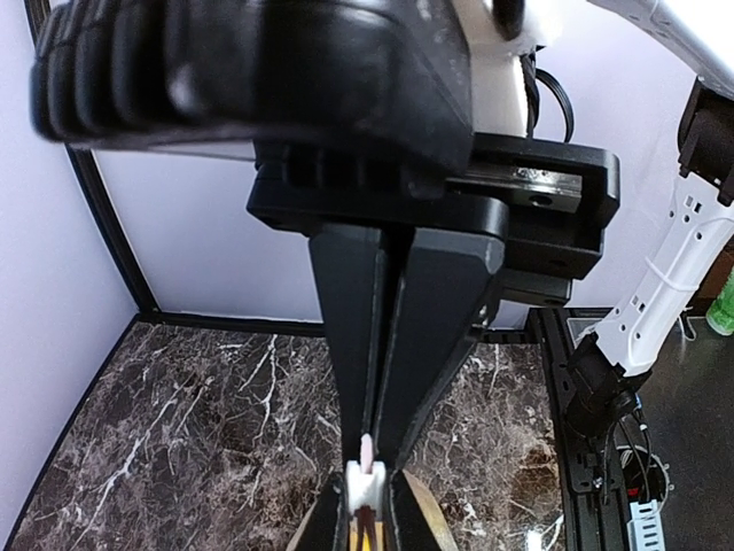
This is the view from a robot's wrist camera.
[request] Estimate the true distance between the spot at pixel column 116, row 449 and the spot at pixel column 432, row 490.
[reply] Straight line: 434 mm.
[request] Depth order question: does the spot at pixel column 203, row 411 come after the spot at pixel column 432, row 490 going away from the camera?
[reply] Yep.
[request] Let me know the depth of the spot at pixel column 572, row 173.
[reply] Roughly 83 mm from the viewpoint.
